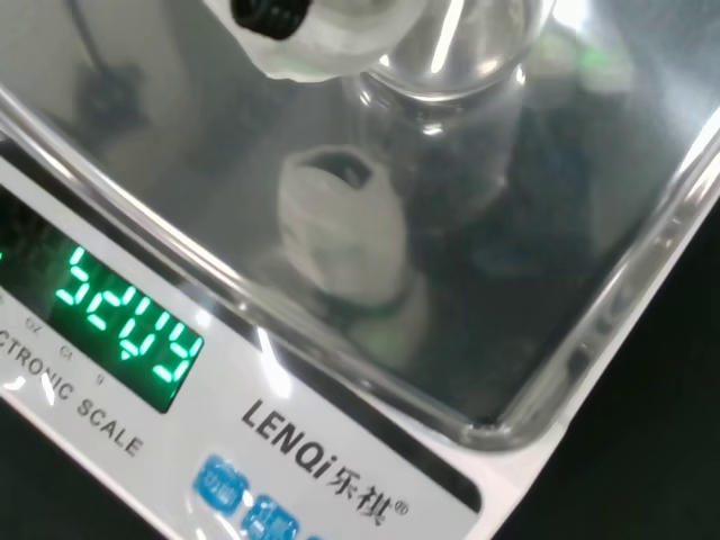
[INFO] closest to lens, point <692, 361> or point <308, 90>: point <308, 90>
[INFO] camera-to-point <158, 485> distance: 184 mm
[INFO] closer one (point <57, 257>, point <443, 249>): point <443, 249>
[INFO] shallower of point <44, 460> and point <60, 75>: point <60, 75>
